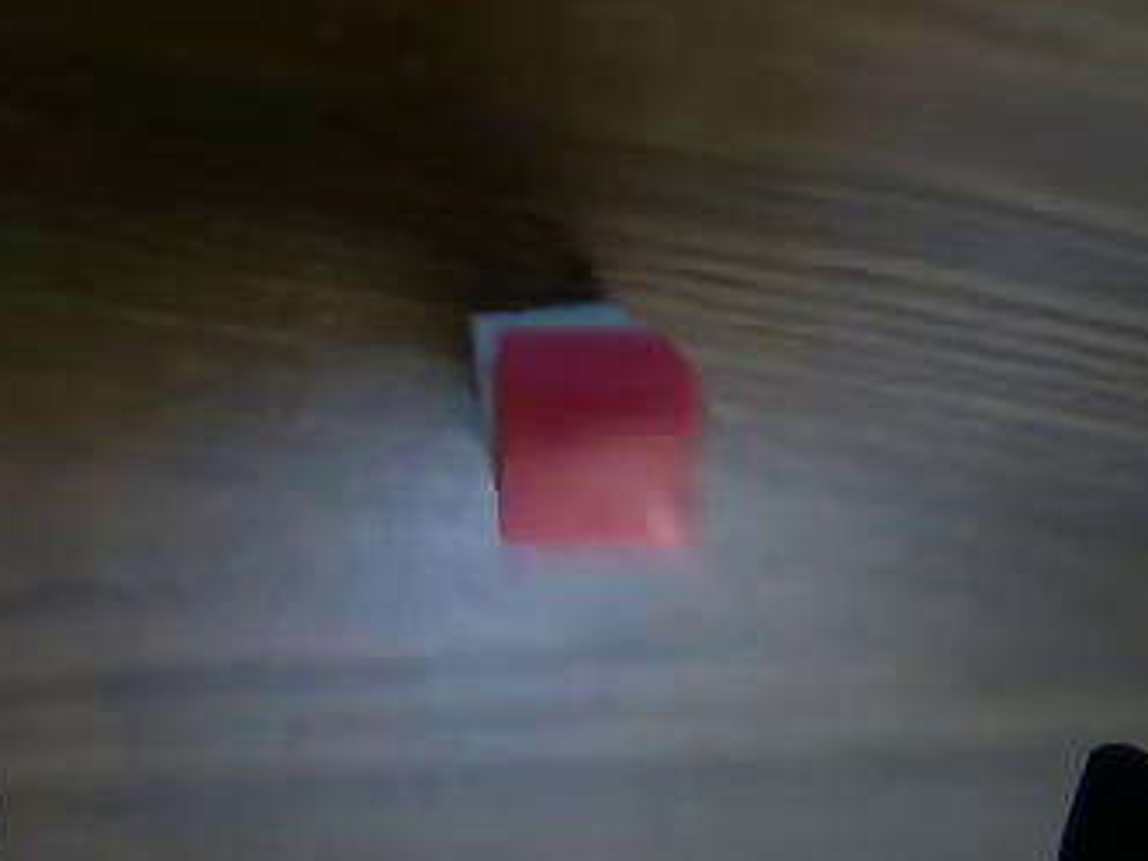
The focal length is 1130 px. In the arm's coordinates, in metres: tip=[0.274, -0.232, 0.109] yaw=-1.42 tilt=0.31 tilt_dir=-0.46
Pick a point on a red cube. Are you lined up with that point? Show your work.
Red cube: at (596, 437)
Spot straight below the gripper: (442, 454)
Error right in the picture ~ 0.018 m
Error up in the picture ~ 0.018 m
Picture right, in the arm's axes = (cos(yaw), sin(yaw)) = (cos(-1.42), sin(-1.42)) = (0.150, -0.989)
Picture up, in the arm's axes = (-sin(yaw), cos(yaw)) = (0.989, 0.150)
Move = error right * picture right + error up * picture up = 0.018 * (0.150, -0.989) + 0.018 * (0.989, 0.150) = (0.021, -0.015) m
New position = tip + move = (0.274, -0.232) + (0.021, -0.015) = (0.295, -0.247) m
Distance to move = sqrt(0.021**2 + (-0.015)**2) = 0.026 m
Lined up (within 0.02 m)? 0.026 >= 0.02, so no
